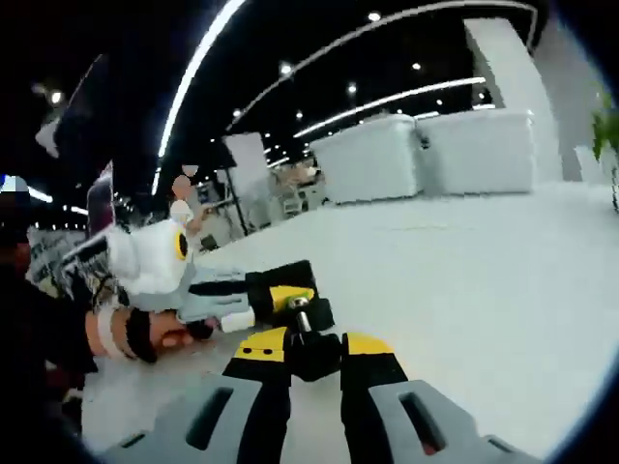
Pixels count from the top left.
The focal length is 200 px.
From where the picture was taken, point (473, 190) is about 0.511 m away.
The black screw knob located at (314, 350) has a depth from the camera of 0.094 m.
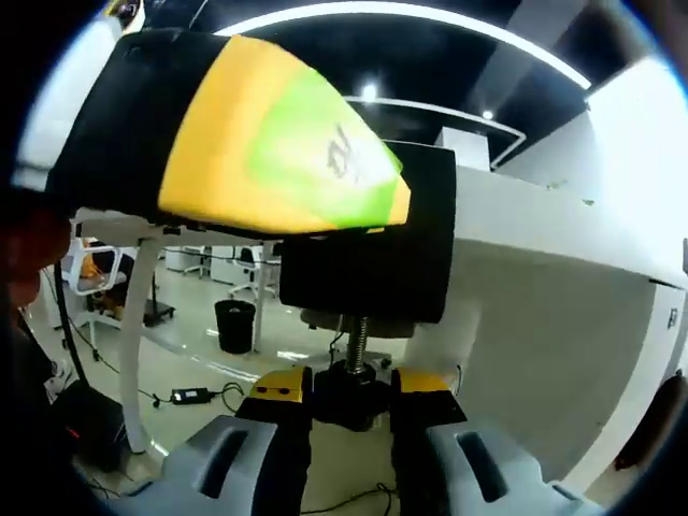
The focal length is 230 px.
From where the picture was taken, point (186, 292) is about 2.058 m away.
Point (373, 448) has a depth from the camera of 0.609 m.
